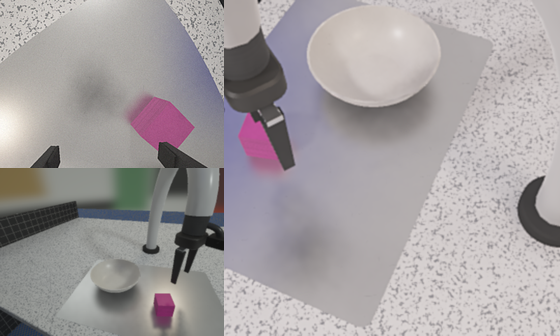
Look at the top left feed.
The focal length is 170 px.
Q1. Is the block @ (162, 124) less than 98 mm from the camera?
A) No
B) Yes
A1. A) No

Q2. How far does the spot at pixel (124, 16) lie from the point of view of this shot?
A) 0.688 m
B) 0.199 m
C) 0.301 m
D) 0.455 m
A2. B) 0.199 m

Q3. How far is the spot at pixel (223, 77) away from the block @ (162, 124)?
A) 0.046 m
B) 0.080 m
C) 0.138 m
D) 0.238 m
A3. C) 0.138 m

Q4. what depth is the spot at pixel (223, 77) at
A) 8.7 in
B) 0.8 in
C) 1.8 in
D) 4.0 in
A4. A) 8.7 in

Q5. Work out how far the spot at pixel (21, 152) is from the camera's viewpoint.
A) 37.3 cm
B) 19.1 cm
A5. B) 19.1 cm

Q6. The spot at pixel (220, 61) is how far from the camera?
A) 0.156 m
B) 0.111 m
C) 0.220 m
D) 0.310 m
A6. C) 0.220 m

